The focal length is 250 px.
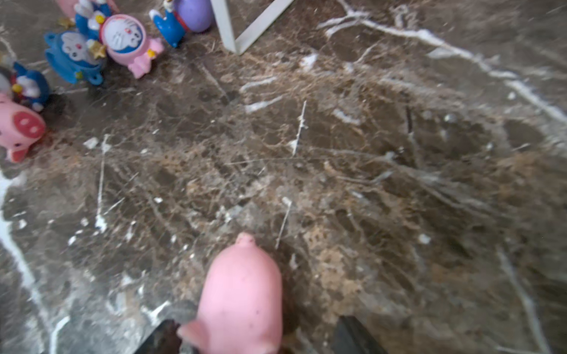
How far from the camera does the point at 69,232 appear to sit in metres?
0.13

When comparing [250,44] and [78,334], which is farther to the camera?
[250,44]

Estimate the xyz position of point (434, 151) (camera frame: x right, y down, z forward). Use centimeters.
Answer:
(7.3, -1.2, 13.2)

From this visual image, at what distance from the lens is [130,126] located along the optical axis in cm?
15.5

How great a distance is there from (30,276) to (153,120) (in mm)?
104

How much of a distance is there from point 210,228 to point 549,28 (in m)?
0.21

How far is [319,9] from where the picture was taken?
186 millimetres

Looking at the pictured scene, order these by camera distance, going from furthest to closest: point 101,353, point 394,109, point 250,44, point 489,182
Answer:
1. point 250,44
2. point 394,109
3. point 489,182
4. point 101,353

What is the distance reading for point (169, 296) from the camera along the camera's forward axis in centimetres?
10.9

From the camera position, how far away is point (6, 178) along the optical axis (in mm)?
145

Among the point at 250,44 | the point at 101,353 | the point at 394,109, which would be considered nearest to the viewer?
the point at 101,353

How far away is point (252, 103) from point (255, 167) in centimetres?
4.3

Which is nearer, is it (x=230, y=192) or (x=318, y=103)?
(x=230, y=192)

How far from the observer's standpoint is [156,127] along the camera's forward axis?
0.15 metres

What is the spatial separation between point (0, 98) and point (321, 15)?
8.25 inches

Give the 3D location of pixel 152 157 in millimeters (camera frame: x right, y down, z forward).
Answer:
(-79, -11, 143)

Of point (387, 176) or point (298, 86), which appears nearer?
point (387, 176)

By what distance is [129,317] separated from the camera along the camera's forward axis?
10.6 cm

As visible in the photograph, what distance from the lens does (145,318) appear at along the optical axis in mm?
106

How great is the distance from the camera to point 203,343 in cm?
7.8

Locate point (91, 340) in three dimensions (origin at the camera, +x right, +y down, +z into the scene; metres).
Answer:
(-0.088, 0.070, 0.103)

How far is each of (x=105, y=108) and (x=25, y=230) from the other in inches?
3.34

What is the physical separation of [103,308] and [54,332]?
0.083 ft
